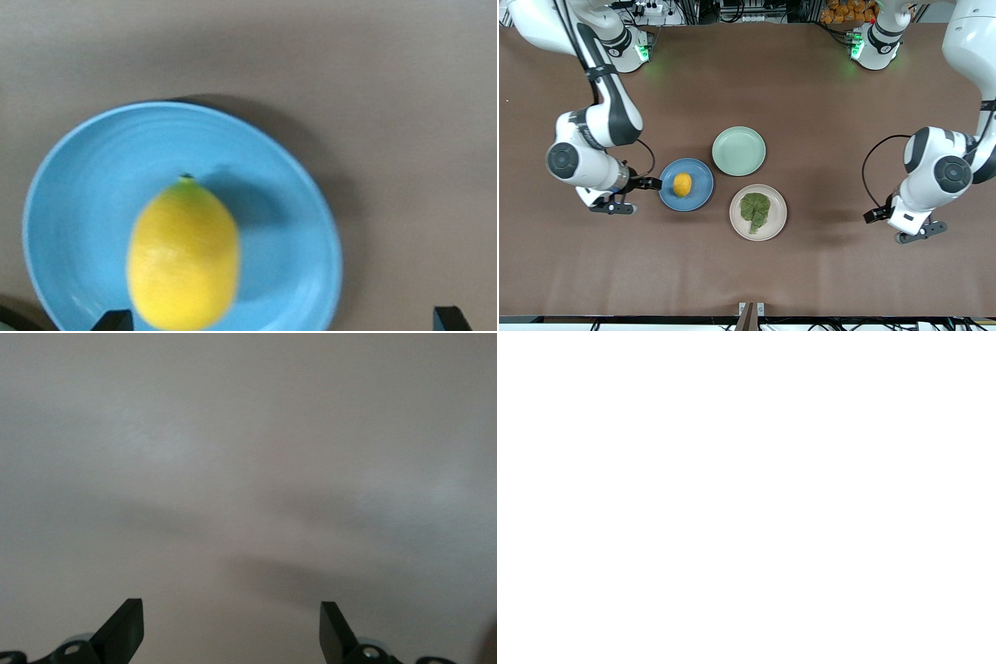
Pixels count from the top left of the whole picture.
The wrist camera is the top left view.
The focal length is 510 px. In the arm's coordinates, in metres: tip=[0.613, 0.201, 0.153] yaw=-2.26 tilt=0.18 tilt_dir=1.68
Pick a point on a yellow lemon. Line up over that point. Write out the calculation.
Yellow lemon: at (183, 255)
Going straight down, the gripper lands at: (329, 166)
Gap right in the image ≈ -0.072 m
Gap up in the image ≈ -0.031 m
Image right, in the arm's axes = (cos(yaw), sin(yaw)) = (cos(-2.26), sin(-2.26)) = (-0.636, -0.772)
Image up, in the arm's axes = (-sin(yaw), cos(yaw)) = (0.772, -0.636)
Move = gap right × image right + gap up × image up = -0.072 × (-0.636, -0.772) + (-0.031) × (0.772, -0.636) = (0.022, 0.075) m
New position = tip + move = (0.613, 0.201) + (0.022, 0.075) = (0.635, 0.276) m
Distance to move = √(0.022² + 0.075²) = 0.078 m
Lined up already (within 0.02 m)? 0.078 ≥ 0.02, so no
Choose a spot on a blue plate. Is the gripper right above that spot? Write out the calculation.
Blue plate: at (291, 272)
Going straight down, the gripper lands at: (329, 166)
Gap right in the image ≈ -0.024 m
Gap up in the image ≈ -0.067 m
Image right, in the arm's axes = (cos(yaw), sin(yaw)) = (cos(-2.26), sin(-2.26)) = (-0.636, -0.772)
Image up, in the arm's axes = (-sin(yaw), cos(yaw)) = (0.772, -0.636)
Move = gap right × image right + gap up × image up = -0.024 × (-0.636, -0.772) + (-0.067) × (0.772, -0.636) = (-0.036, 0.061) m
New position = tip + move = (0.613, 0.201) + (-0.036, 0.061) = (0.577, 0.262) m
Distance to move = √((-0.036)² + 0.061²) = 0.071 m
Lined up (within 0.02 m)? 0.071 ≥ 0.02, so no
